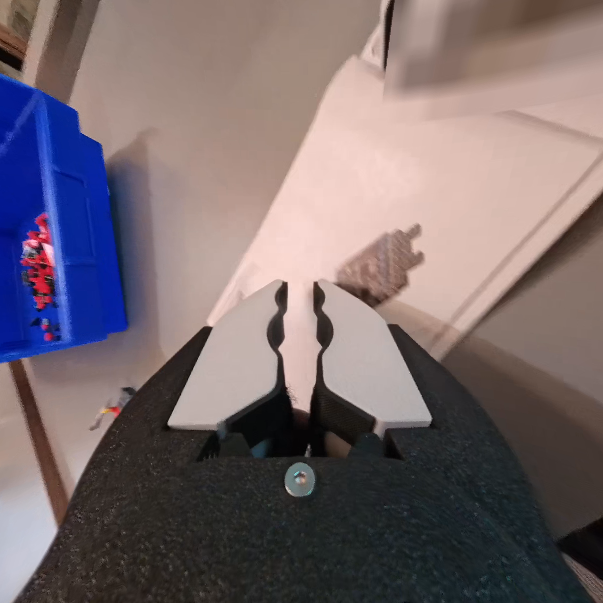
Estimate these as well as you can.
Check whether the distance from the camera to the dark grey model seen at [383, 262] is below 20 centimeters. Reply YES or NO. YES
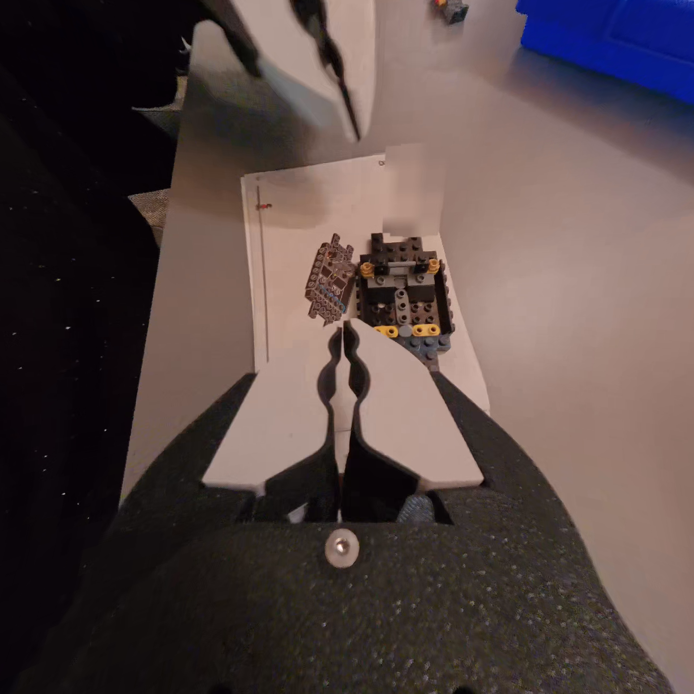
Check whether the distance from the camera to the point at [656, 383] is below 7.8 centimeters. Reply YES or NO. NO
